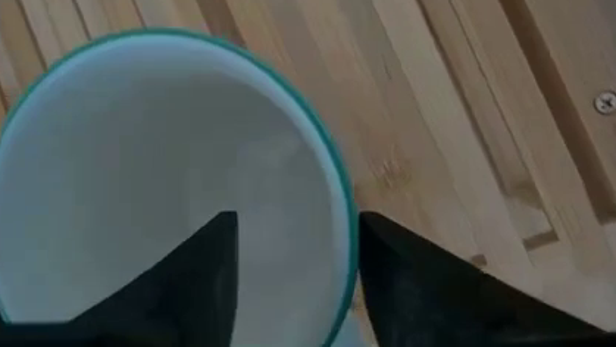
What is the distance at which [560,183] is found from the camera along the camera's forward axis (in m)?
0.185

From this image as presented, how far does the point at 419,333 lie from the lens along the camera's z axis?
79mm

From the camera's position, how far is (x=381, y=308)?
0.094m

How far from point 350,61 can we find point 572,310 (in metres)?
0.127

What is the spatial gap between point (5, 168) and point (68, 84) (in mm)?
23

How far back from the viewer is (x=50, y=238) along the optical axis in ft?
0.366

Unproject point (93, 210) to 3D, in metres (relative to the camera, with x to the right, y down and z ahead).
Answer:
(-0.057, 0.010, 0.122)

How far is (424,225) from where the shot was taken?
19.2 centimetres

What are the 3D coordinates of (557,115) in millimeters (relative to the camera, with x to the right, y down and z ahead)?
(94, -22, 187)

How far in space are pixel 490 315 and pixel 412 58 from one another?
140 mm

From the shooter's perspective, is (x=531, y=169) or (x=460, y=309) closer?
(x=460, y=309)

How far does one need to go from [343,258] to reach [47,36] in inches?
7.50

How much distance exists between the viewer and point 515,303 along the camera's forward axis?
0.068m

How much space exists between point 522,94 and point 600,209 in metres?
0.051

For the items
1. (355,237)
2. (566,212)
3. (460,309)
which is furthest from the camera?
(566,212)

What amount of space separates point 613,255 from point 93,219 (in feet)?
0.593

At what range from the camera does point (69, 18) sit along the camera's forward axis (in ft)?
0.676

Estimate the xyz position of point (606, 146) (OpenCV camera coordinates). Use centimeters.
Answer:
(10.9, -1.0, 18.3)

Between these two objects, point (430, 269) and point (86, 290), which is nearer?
point (430, 269)

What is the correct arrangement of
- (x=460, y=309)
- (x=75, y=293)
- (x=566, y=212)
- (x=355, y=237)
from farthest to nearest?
(x=566, y=212)
(x=75, y=293)
(x=355, y=237)
(x=460, y=309)

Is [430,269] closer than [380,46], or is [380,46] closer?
[430,269]

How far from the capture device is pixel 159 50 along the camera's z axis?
0.098 meters

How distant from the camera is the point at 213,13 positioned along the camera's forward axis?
0.197 meters
